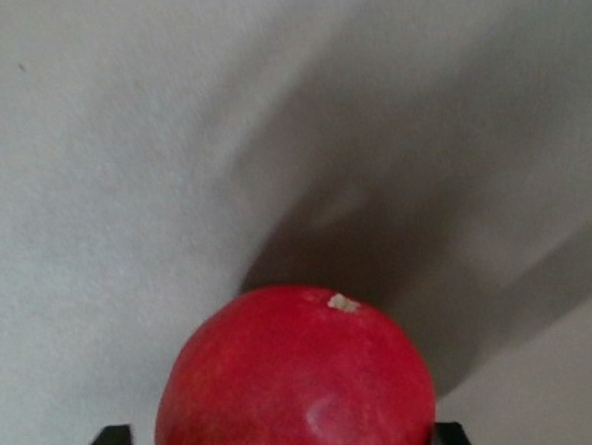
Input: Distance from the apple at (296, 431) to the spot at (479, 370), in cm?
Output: 8.3 cm
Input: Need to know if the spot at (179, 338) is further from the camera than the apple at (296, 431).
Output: yes
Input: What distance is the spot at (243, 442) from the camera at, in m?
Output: 0.121 m
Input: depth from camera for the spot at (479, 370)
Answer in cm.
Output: 17.9 cm
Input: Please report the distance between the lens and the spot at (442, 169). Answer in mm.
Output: 152 mm
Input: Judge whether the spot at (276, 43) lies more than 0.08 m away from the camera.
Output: yes
